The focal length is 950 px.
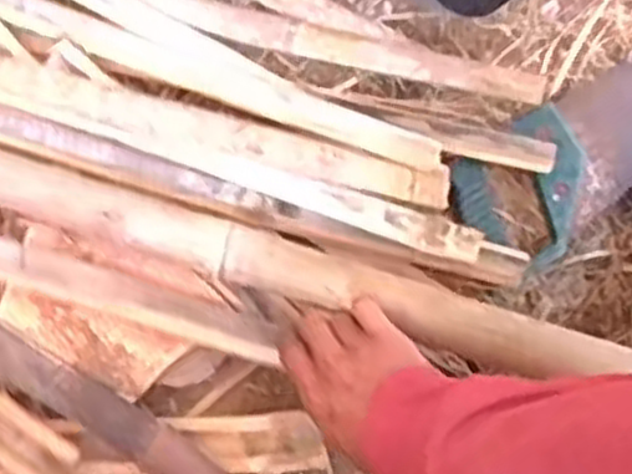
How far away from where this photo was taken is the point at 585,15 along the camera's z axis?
0.730m

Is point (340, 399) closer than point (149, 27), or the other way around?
point (340, 399)

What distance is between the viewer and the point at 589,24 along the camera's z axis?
2.390 ft

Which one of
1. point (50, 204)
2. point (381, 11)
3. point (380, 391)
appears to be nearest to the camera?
point (380, 391)

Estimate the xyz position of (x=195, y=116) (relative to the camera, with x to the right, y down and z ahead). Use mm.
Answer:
(-85, -86, 668)

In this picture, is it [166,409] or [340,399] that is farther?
[166,409]

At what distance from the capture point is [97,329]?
670 mm

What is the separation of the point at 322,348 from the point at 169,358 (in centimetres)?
12.6

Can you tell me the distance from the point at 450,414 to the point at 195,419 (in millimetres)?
208

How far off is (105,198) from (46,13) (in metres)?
0.165

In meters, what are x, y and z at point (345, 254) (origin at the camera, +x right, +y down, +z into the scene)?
(0.021, 0.012, 0.682)

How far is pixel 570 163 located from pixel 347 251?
17.4 cm

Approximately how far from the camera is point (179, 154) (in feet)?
2.204

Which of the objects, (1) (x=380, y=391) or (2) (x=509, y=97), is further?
(2) (x=509, y=97)

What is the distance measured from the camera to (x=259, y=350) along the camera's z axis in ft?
2.165

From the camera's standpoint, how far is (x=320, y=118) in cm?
67.7

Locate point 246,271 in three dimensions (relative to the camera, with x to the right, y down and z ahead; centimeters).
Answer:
(-4.6, 2.3, 63.5)

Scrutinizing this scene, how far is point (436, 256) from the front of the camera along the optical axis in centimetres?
66.5

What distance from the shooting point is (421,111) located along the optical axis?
0.698m

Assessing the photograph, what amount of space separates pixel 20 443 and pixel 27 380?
0.143ft

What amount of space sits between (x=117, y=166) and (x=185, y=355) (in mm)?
145

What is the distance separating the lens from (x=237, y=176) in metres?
0.671

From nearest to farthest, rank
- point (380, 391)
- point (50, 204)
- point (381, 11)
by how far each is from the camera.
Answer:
point (380, 391)
point (50, 204)
point (381, 11)
